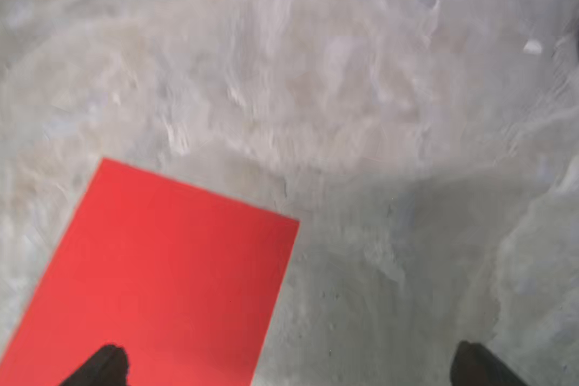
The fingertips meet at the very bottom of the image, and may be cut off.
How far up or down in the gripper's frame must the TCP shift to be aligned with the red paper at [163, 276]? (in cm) down: 4.4 cm
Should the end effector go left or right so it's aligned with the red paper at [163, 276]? left
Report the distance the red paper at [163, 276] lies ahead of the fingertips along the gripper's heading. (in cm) 8.1 cm
